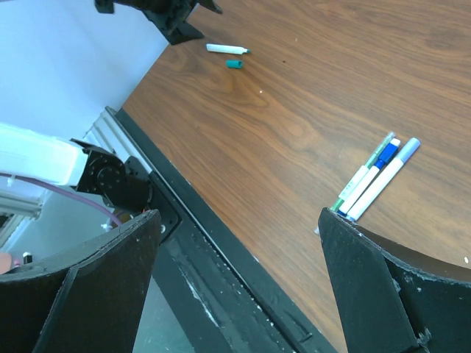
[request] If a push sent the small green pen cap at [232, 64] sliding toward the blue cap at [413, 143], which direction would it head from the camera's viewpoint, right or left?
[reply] right
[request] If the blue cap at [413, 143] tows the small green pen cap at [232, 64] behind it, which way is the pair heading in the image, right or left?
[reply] right
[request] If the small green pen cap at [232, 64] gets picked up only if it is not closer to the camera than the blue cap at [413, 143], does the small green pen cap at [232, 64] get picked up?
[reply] yes
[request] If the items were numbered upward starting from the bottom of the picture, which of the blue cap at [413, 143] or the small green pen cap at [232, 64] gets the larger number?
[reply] the small green pen cap
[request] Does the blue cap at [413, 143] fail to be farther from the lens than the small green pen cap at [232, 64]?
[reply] yes
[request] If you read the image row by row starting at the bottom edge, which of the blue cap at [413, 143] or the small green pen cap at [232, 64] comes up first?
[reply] the blue cap
